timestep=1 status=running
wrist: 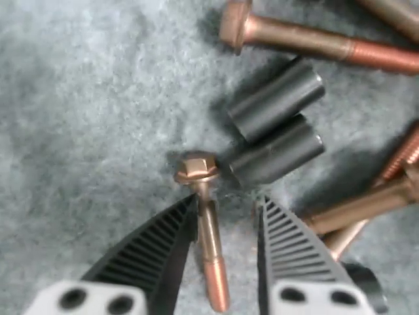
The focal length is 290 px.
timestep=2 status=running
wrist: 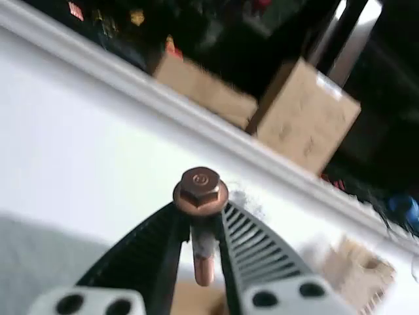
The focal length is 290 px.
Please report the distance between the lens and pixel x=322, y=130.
63.4 centimetres or so.
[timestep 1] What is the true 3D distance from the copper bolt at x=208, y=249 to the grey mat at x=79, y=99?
~8.5 centimetres
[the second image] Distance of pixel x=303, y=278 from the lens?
Somewhere near 7.8 centimetres.
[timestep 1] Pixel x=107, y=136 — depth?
13.1 centimetres, roughly.
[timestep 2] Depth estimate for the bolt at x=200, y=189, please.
11.3 centimetres from the camera.
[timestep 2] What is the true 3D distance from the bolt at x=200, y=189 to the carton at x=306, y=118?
Approximately 55.0 centimetres.
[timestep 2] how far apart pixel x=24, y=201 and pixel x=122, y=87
~21.3 centimetres
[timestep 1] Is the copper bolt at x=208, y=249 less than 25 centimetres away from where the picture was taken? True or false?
True
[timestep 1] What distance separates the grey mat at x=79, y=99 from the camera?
That's 12.9 centimetres.
